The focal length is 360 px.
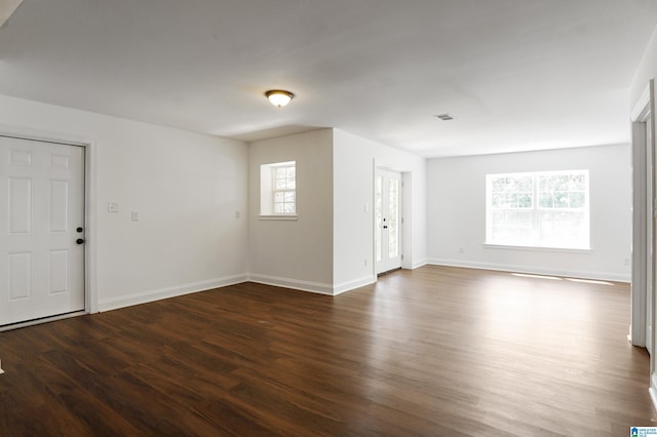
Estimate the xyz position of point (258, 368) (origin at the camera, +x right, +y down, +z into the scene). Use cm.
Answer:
(-55, 117, 279)

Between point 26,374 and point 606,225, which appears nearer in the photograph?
point 26,374

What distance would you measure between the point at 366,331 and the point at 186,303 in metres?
2.62

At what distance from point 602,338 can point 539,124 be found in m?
2.93

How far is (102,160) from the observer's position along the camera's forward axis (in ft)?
14.7

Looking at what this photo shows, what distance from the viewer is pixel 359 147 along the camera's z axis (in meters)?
5.85

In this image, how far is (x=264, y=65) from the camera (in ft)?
9.85

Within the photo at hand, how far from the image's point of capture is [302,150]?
5594mm

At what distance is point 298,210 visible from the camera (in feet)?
18.5

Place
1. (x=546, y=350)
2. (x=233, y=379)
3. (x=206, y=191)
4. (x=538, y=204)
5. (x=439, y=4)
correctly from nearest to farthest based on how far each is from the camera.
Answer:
(x=439, y=4) < (x=233, y=379) < (x=546, y=350) < (x=206, y=191) < (x=538, y=204)

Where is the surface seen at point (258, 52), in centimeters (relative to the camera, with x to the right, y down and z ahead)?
(-54, -128, 278)

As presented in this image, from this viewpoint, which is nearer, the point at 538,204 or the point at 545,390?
the point at 545,390

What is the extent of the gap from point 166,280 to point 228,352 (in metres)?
2.54

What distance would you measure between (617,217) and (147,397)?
7602mm

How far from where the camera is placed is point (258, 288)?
18.8ft

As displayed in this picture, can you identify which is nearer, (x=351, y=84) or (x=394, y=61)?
(x=394, y=61)

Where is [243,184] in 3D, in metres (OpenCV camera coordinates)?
(-1.49, -0.61, 6.34)

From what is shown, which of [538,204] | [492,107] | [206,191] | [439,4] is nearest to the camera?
[439,4]

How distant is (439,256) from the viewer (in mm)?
8258

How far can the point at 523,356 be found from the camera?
3.03 m

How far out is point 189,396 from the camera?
2.37 metres

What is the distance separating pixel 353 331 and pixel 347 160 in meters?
2.80

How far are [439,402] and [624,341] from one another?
235cm
